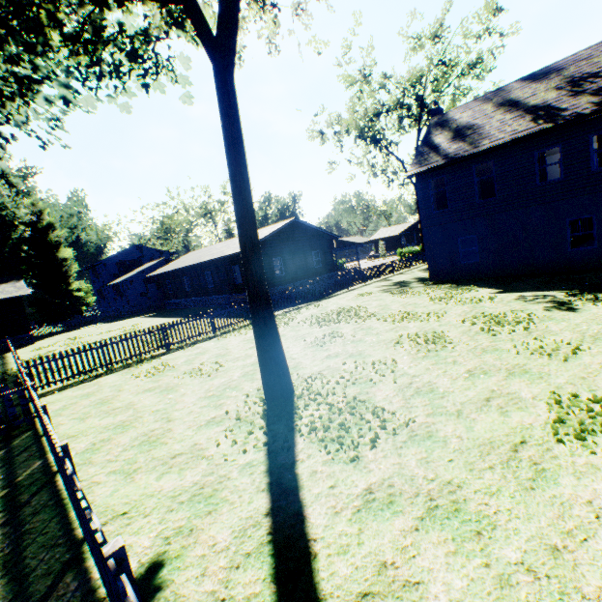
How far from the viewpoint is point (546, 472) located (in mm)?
3709

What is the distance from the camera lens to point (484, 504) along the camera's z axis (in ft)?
11.3

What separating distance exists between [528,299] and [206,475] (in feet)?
40.7

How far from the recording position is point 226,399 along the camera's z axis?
767 centimetres

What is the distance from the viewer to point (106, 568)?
2.35 metres

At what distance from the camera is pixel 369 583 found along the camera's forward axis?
9.43 ft

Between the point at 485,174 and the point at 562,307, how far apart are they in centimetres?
1060

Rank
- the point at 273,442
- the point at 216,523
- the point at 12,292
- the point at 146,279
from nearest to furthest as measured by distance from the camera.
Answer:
the point at 216,523 → the point at 273,442 → the point at 12,292 → the point at 146,279

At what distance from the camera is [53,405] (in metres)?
9.80

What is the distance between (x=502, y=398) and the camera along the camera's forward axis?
5.41 meters

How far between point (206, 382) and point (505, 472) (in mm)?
7609

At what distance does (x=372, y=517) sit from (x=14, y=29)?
14.3 meters

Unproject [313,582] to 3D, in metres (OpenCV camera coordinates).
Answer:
(0.12, 2.70, 2.98)

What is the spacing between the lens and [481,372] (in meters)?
6.52

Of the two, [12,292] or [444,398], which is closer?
[444,398]

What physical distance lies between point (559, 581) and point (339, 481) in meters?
2.31

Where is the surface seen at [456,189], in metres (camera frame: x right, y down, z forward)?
(9.12, -6.51, 18.01)

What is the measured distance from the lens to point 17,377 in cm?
1510

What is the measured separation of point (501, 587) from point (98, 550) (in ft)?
11.2

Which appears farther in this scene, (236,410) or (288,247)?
(288,247)

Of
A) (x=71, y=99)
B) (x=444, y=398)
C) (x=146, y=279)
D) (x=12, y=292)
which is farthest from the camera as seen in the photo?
(x=146, y=279)

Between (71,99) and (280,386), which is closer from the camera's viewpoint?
(280,386)

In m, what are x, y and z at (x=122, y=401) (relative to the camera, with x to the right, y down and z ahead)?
(-5.14, 2.90, 8.96)
